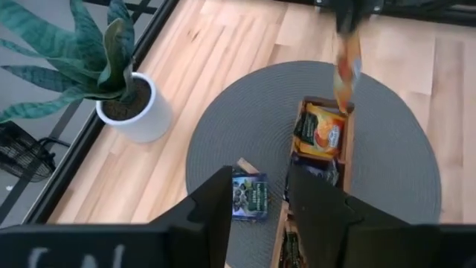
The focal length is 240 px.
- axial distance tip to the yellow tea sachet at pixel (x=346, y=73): 2.6 in
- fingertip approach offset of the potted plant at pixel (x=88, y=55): 8.1 in
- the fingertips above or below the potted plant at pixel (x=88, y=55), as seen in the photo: below
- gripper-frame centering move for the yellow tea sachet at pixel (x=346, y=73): right 2.4 in, then up 1.6 in
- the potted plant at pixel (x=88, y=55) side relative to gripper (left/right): left
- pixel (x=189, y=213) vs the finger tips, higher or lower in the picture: lower
